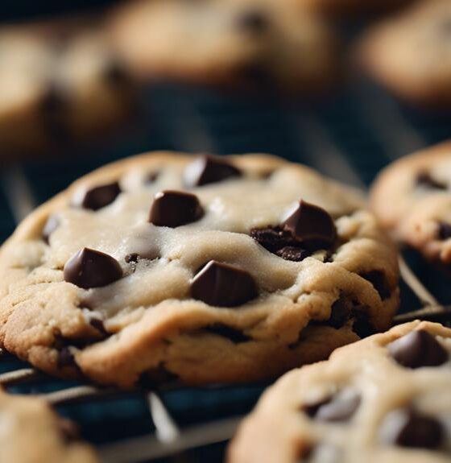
<question>How long is the chocolate chip seen at (x=223, y=285) at its longest point?</question>
<answer>~1.2 centimeters.</answer>
<question>Quick one: depth of the chocolate chip seen at (x=223, y=285)?</question>
<answer>~22.0 centimeters.</answer>
